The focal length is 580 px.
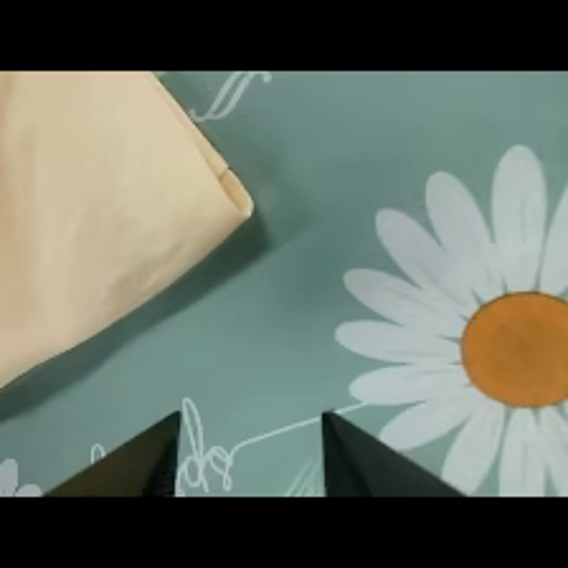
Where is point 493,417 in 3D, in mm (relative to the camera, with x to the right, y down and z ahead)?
(82, 34, 193)

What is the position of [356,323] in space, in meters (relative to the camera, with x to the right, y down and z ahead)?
(0.039, 0.003, 0.206)

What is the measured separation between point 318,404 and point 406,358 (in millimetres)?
39

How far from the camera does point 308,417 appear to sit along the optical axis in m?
0.224

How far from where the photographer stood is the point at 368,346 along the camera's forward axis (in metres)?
0.206

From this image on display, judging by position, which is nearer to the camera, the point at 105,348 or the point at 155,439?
the point at 155,439

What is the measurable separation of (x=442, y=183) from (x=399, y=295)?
39 millimetres

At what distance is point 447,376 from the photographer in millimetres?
196

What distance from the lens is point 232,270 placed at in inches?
8.68

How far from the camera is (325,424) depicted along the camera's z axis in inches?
7.36

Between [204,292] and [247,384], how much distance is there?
0.040 m

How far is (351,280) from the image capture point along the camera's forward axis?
0.664ft

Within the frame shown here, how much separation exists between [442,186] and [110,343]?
0.153 m

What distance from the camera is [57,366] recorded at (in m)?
0.276

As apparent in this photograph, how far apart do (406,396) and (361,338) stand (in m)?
0.026

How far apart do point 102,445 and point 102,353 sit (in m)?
0.048

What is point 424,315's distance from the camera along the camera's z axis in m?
0.195

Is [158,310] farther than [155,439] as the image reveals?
Yes

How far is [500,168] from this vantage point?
0.173m

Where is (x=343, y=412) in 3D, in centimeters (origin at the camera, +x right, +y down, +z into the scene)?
(3.6, 3.6, 21.8)
